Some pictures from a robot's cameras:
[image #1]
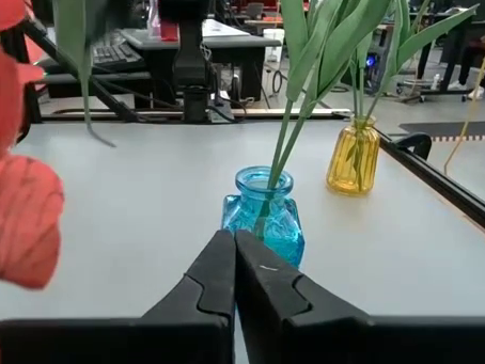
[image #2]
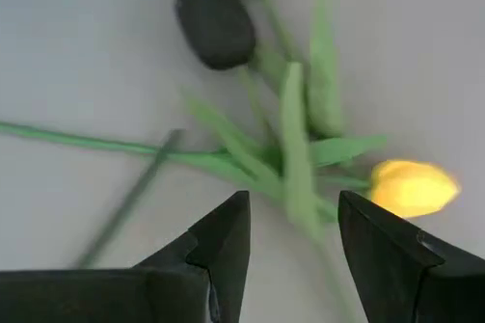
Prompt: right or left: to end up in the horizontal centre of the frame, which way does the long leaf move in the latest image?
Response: Left.

